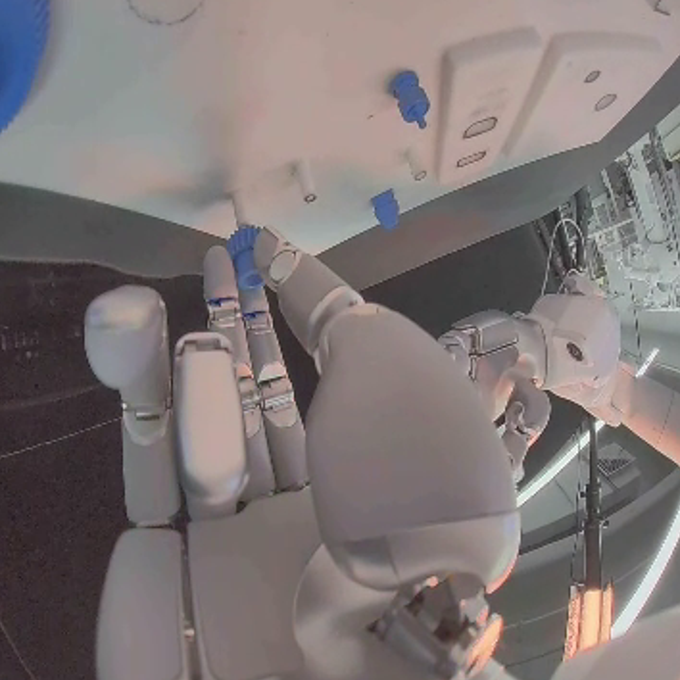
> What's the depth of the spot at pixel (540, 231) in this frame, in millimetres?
607 millimetres
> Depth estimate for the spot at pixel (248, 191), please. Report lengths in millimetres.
138 millimetres
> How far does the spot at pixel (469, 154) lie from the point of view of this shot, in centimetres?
16.0 centimetres
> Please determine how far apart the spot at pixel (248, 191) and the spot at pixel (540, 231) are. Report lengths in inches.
32.0 inches
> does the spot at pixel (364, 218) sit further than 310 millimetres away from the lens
no
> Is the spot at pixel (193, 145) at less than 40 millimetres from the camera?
no
